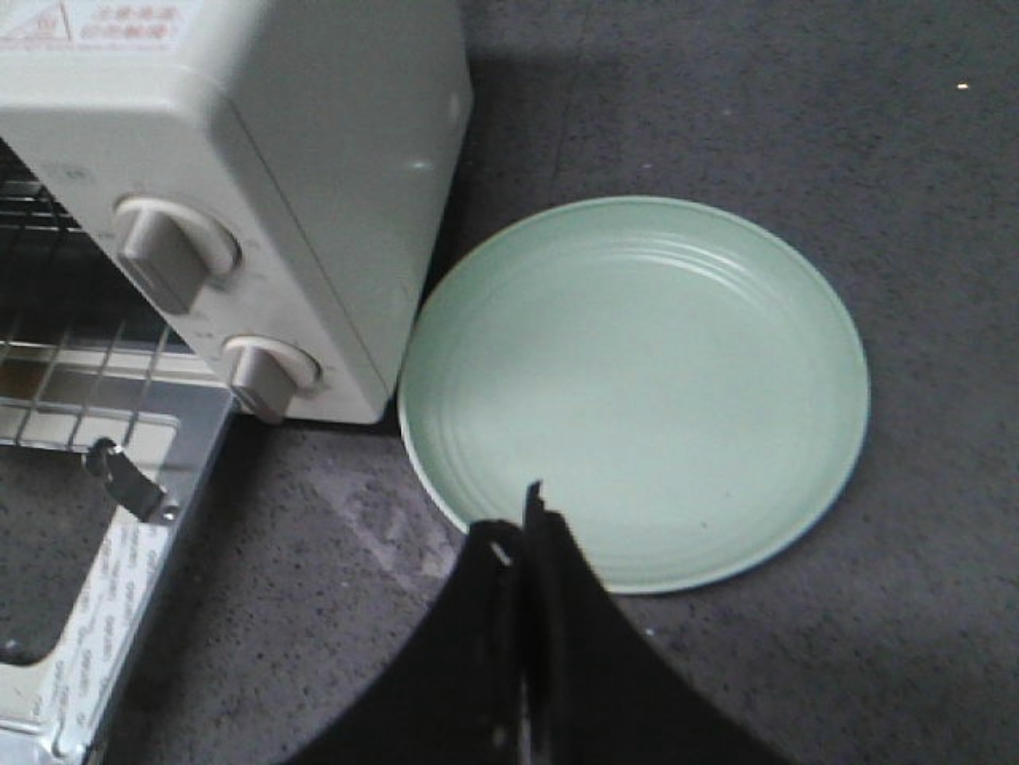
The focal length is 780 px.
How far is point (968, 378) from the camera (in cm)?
34.7
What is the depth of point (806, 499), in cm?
30.3
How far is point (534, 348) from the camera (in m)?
0.372
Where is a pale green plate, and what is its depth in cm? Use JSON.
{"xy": [639, 354], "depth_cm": 36.6}
